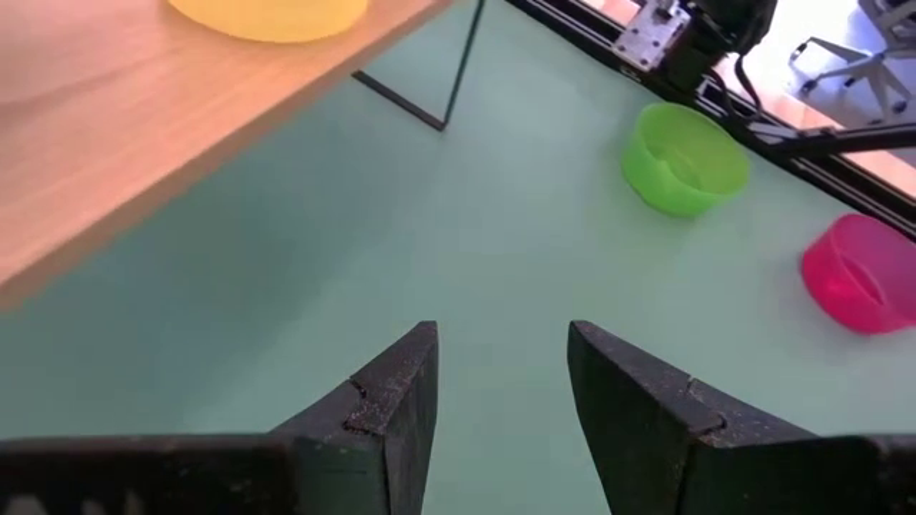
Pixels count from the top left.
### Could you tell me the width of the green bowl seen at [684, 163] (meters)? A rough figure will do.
0.12 meters

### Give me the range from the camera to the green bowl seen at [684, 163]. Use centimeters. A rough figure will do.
49 centimeters

